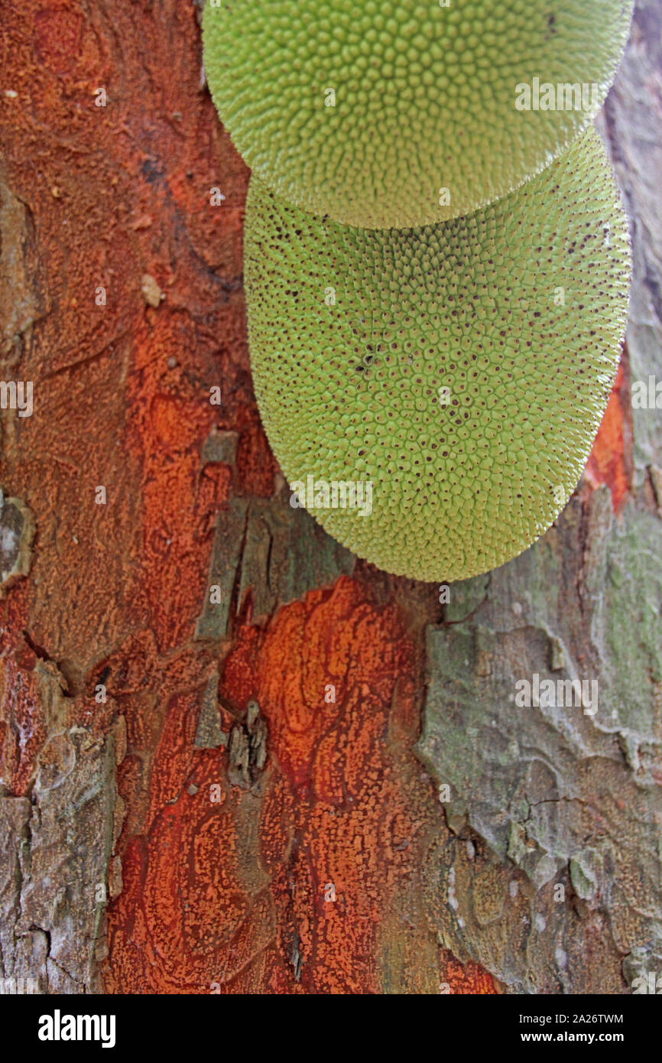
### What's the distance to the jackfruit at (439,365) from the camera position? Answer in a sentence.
Along the camera's viewing axis, the jackfruit at (439,365) is 57.6 cm out.

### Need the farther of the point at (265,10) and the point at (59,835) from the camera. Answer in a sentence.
Between the point at (265,10) and the point at (59,835), the object deeper in the scene is the point at (59,835).

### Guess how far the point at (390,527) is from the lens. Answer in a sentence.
The point at (390,527) sits 60.5 cm from the camera.

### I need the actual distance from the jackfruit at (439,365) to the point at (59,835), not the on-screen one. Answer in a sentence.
distance from the jackfruit at (439,365) to the point at (59,835) is roughly 37.7 cm

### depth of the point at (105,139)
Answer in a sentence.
The range from the camera to the point at (105,139) is 66.1 cm.

